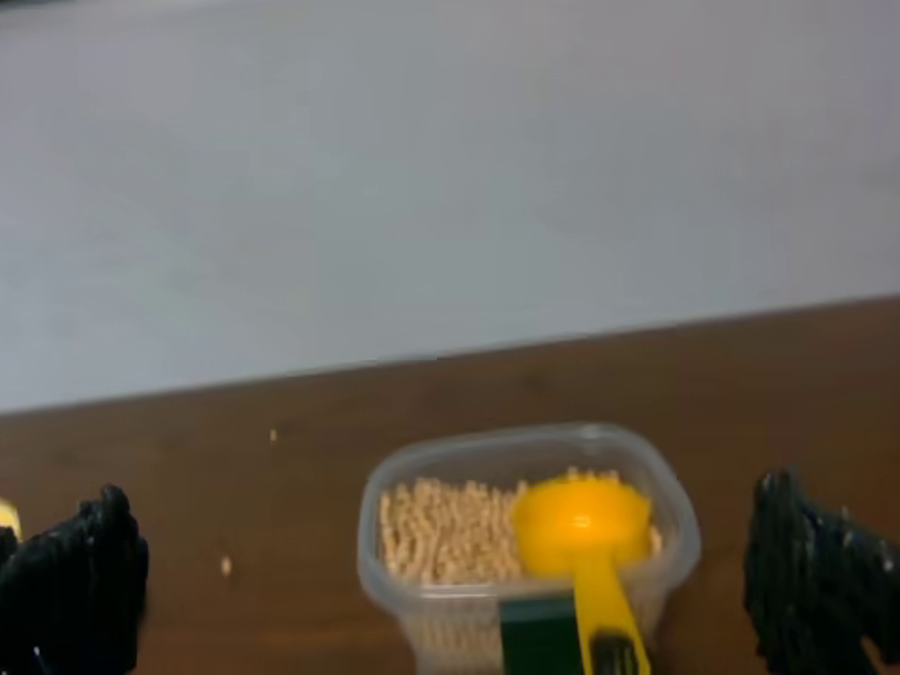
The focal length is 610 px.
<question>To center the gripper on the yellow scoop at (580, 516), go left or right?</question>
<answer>Right for the yellow scoop at (580, 516).</answer>
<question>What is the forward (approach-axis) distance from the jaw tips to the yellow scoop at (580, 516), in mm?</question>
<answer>Approximately 170 millimetres.</answer>
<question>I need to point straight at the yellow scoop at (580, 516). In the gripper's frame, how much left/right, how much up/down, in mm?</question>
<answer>You'd move 75 millimetres right and 141 millimetres down.</answer>
